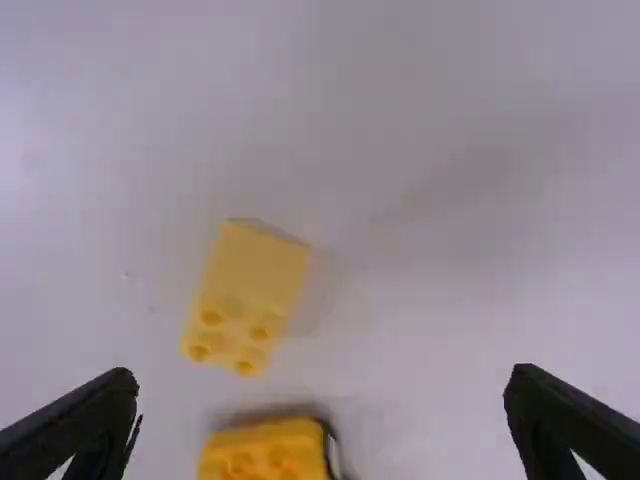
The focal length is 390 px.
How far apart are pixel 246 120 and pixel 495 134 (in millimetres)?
81

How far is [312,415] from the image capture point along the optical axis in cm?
18.6

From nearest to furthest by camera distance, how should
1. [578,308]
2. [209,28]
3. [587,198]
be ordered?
[209,28] → [587,198] → [578,308]

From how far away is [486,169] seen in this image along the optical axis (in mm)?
132

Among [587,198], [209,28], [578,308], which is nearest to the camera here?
[209,28]

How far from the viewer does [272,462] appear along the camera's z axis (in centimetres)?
16.7

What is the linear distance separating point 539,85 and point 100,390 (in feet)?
0.474

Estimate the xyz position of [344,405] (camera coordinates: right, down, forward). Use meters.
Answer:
(0.011, 0.075, 0.184)

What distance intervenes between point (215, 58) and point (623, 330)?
0.189 meters

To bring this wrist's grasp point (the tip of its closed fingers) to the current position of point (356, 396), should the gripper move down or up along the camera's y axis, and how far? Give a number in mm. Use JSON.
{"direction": "down", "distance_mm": 35}

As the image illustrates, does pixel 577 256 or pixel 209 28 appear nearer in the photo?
pixel 209 28

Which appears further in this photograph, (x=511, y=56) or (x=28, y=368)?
(x=28, y=368)

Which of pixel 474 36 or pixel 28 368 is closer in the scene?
pixel 474 36

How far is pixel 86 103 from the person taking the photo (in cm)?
12.3

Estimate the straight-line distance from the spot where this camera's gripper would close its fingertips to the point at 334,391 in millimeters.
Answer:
90

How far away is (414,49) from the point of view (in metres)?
0.116

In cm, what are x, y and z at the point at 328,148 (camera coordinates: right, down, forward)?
(0.2, -3.2, 12.9)

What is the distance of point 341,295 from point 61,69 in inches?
4.73

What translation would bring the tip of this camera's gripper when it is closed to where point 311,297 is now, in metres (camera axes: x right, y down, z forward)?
(-0.005, -0.014, 0.061)

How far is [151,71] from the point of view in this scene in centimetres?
11.9

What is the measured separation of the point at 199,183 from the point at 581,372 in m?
0.181

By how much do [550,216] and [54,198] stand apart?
0.581ft

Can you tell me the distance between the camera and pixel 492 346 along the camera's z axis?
167mm

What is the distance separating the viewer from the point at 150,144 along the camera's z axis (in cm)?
12.9

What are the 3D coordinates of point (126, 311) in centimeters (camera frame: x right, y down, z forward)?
(-8.0, 2.7, 16.0)

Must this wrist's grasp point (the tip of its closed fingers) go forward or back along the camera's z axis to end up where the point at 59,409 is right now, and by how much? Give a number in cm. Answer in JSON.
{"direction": "back", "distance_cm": 2.4}

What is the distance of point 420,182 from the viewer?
0.442 feet
